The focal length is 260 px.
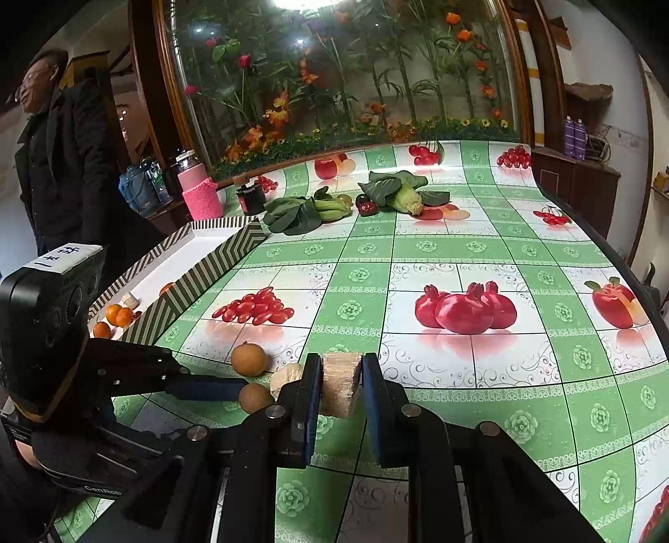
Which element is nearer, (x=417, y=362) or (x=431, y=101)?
(x=417, y=362)

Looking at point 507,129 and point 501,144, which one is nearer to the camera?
point 501,144

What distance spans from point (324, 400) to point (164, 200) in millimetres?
1802

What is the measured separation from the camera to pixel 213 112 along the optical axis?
1056 millimetres

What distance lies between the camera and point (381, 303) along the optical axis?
221 mm

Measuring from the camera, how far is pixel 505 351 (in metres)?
0.154

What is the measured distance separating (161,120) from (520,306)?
1.882 meters

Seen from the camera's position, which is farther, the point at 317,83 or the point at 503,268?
the point at 317,83

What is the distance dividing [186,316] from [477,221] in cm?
39.2

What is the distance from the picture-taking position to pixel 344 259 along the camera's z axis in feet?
0.936

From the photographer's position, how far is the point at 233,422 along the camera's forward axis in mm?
156

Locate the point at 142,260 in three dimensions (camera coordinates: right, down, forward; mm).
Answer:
(-367, -69, 383)

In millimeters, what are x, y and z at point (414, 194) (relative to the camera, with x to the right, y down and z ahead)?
(109, -143, 331)

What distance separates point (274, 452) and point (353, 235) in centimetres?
29.6

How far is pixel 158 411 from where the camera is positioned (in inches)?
6.63

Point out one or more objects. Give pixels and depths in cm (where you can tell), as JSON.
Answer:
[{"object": "dark coat", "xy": [63, 167]}, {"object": "striped wall", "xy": [201, 272], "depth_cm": 28.8}, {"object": "pale beige chunk", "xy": [287, 374], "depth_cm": 15.0}, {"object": "pink-sleeved bottle", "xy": [201, 194], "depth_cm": 49.7}]

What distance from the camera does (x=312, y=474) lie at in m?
0.121

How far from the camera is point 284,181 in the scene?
55.5 cm
